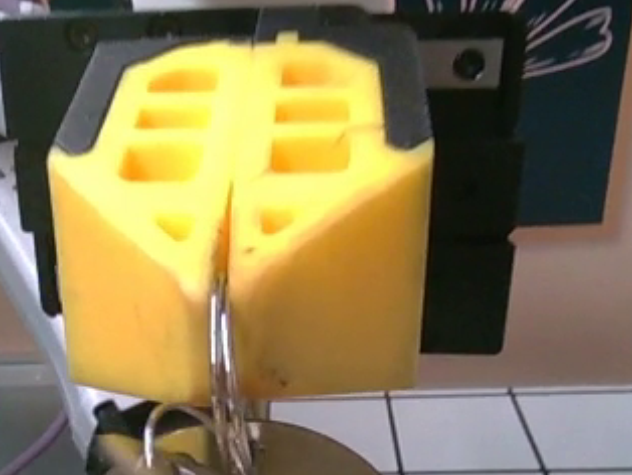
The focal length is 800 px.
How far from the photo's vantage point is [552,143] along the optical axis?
0.688 meters

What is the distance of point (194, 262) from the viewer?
8.6 cm

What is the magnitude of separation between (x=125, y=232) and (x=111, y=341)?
1.5 centimetres

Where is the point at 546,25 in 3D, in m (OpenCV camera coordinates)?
(0.170, -0.156, 0.652)

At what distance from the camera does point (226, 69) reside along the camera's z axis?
4.85 inches

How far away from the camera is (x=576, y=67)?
0.668 m

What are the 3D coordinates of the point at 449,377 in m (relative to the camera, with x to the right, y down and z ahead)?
(0.114, 0.122, 0.702)

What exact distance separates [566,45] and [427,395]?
0.958 ft

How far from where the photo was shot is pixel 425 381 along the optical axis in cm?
69.6

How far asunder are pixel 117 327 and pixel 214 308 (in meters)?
0.019

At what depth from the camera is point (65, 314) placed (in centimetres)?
10.6

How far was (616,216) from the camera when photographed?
0.712 metres

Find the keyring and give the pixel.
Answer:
[224,389]

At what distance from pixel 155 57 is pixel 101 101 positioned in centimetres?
1.7

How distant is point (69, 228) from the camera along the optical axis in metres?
0.100

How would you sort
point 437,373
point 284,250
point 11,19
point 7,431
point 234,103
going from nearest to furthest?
point 284,250 < point 234,103 < point 11,19 < point 7,431 < point 437,373

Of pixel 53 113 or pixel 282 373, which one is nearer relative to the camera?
pixel 282 373

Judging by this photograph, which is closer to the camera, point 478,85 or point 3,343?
point 478,85
